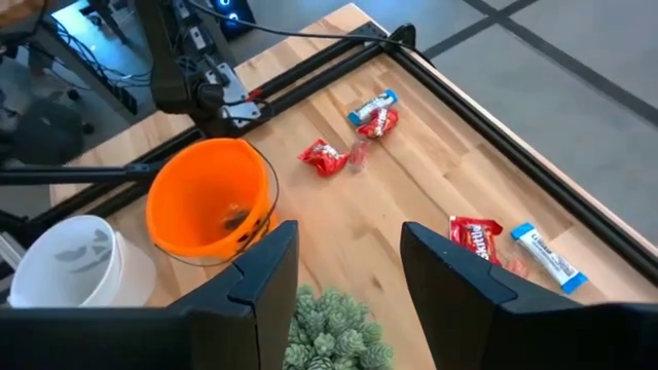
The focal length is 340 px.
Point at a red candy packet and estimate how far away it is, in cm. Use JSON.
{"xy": [385, 117], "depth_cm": 56.1}
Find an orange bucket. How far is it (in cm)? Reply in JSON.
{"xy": [211, 181], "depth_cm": 50.3}
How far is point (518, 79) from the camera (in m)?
1.616
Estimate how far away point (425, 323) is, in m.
0.091
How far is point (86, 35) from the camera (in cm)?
249.5
